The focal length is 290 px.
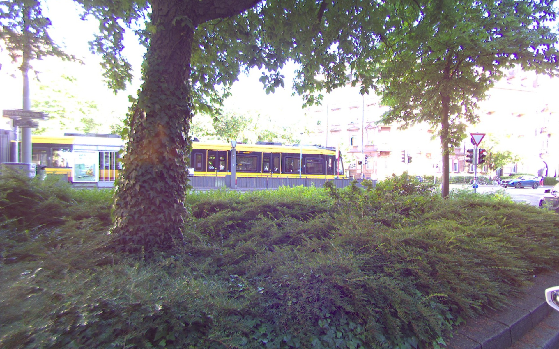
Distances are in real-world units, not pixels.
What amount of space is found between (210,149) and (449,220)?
1867cm

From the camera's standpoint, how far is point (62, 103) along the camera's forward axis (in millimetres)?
32082

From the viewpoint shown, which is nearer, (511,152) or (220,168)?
(220,168)

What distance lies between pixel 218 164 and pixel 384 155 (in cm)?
3157

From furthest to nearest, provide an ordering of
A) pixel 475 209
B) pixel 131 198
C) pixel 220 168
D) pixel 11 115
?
pixel 220 168 → pixel 11 115 → pixel 475 209 → pixel 131 198

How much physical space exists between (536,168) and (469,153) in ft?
164

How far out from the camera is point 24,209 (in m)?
4.64

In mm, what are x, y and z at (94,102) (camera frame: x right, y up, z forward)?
(-24565, 9316, 37614)

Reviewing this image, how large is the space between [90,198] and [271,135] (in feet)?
114

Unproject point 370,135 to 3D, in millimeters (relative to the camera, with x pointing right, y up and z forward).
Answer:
(14138, 6268, 45741)

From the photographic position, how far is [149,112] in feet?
10.8

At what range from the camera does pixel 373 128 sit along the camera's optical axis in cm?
4504

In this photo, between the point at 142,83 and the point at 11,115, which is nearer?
the point at 142,83

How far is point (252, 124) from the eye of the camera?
123 feet

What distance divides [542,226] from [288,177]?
16.1m

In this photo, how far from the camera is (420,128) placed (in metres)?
45.3

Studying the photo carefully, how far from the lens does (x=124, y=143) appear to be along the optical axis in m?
3.22

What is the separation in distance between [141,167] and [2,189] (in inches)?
139

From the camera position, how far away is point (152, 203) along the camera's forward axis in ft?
10.9

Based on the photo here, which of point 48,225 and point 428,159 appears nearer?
point 48,225

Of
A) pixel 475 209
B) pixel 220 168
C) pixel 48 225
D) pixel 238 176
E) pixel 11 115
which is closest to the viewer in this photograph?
pixel 48 225

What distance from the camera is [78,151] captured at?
1732cm

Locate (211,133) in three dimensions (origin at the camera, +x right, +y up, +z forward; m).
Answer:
(-9.10, 5.47, 37.42)
